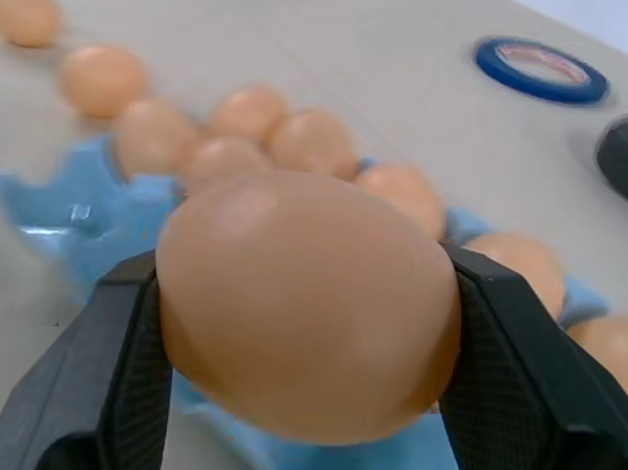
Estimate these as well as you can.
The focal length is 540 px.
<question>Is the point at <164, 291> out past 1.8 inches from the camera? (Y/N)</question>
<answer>Y.</answer>
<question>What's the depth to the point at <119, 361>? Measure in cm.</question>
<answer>6.4</answer>
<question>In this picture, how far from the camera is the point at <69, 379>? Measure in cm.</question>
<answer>6.2</answer>
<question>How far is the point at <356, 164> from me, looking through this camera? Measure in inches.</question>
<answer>10.3</answer>
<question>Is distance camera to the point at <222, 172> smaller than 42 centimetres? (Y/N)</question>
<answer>Y.</answer>
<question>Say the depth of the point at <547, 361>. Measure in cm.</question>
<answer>6.7</answer>
